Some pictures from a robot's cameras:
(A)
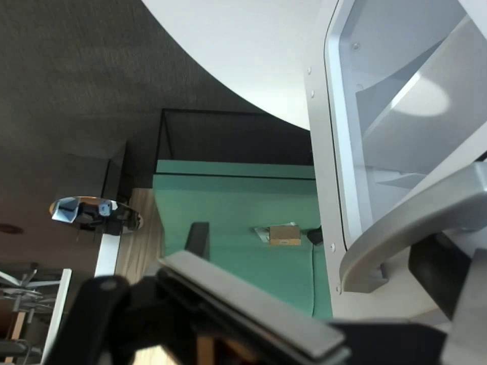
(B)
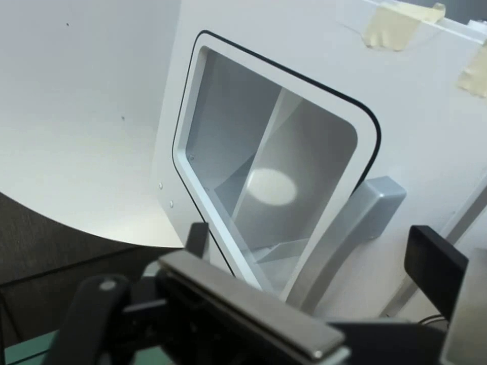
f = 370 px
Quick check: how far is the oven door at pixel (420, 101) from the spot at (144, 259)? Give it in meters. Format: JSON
{"answer_m": 1.75}

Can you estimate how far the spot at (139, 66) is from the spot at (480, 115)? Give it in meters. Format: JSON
{"answer_m": 0.35}

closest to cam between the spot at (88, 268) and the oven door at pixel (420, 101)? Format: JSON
{"answer": "oven door at pixel (420, 101)"}

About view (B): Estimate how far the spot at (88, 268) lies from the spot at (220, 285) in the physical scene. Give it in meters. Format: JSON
{"answer_m": 1.70}

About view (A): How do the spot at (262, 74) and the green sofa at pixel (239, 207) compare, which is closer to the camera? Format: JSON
{"answer": "spot at (262, 74)"}

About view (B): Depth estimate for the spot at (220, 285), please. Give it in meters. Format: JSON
{"answer_m": 0.10}

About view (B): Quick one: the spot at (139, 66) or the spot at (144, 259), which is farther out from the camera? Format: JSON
{"answer": "spot at (144, 259)"}

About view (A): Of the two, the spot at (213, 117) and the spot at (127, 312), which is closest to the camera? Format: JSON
{"answer": "spot at (127, 312)"}

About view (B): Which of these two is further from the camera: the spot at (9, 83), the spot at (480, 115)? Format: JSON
{"answer": "spot at (9, 83)"}

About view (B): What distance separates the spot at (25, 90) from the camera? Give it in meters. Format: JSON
{"answer_m": 0.37}

